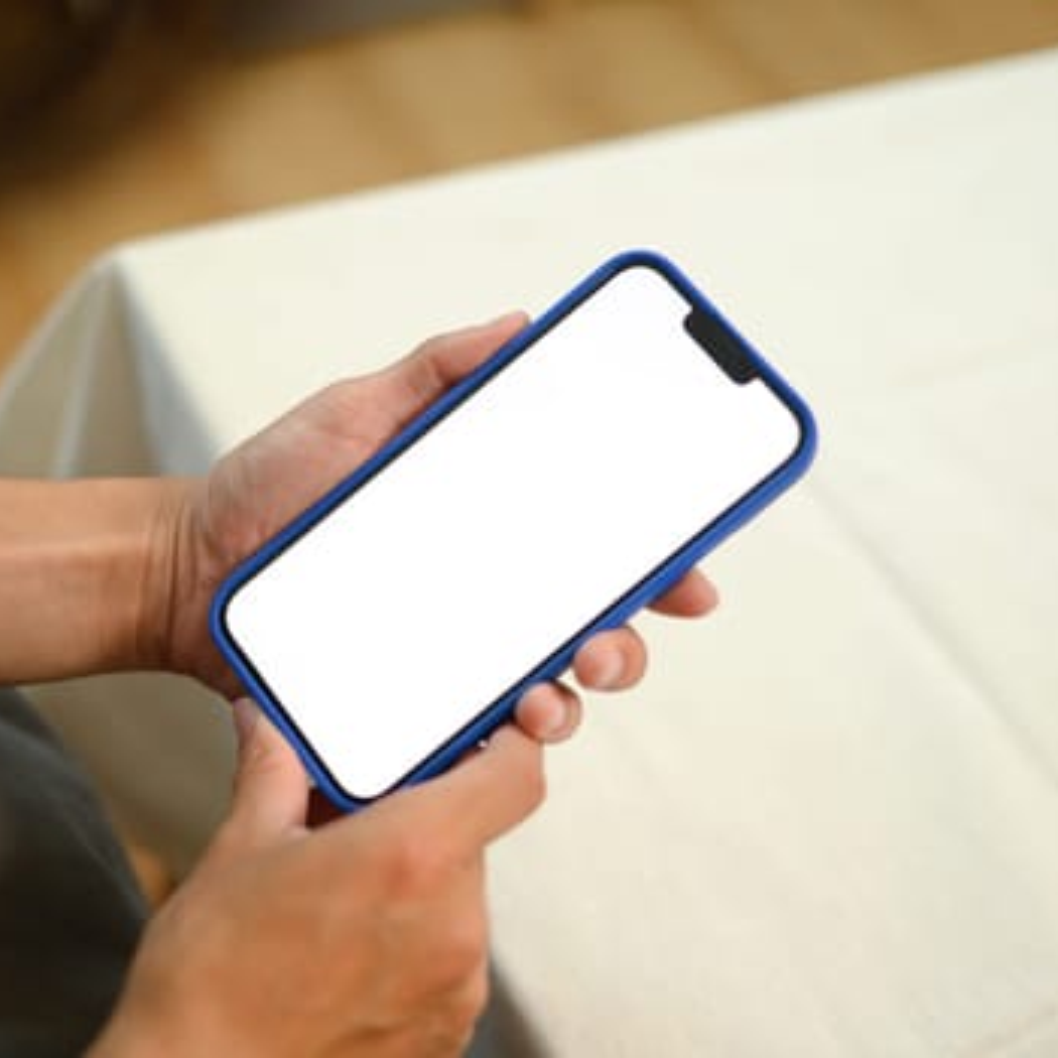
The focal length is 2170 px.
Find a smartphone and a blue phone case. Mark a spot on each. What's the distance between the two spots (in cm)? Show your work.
Smartphone: pixel (509, 530), depth ≈ 53.0 cm
Blue phone case: pixel (600, 621), depth ≈ 51.7 cm
Offset in the image plane ≈ 3.0 cm
Depth offset = 53.0 − 51.7 = 1.3 cm
Total distance = √(offset in the image plane² + depth offset²) = √(3.0² + 1.3²) = 3.3 cm
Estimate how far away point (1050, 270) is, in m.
0.662
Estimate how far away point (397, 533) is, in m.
0.530
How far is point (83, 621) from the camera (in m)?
0.602
